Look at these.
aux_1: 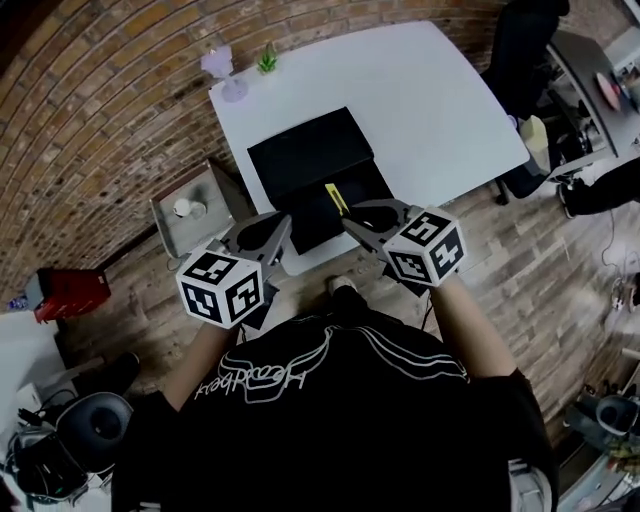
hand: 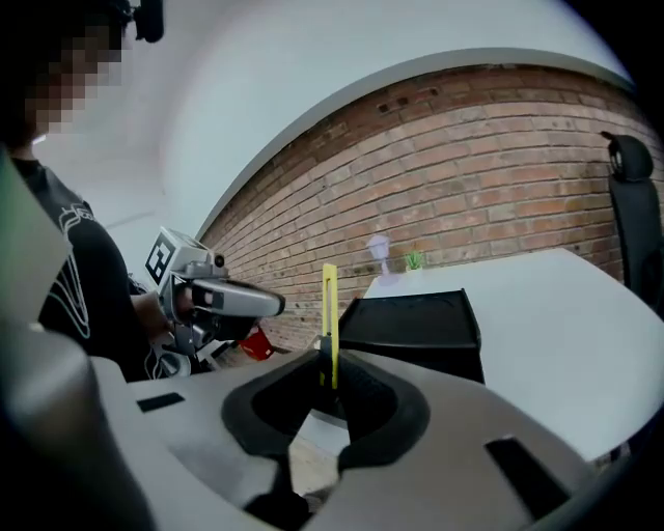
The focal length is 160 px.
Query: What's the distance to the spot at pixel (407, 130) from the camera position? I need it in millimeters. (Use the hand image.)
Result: Around 395 millimeters.
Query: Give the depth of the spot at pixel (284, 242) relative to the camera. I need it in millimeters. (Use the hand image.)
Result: Looks like 837 millimeters.
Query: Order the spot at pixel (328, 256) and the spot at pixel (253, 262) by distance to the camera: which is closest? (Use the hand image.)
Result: The spot at pixel (328, 256) is closer.
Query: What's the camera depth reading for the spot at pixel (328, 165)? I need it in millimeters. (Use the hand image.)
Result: Around 569 millimeters.
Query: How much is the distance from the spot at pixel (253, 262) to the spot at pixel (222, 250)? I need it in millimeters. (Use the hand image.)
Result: That's roughly 486 millimeters.
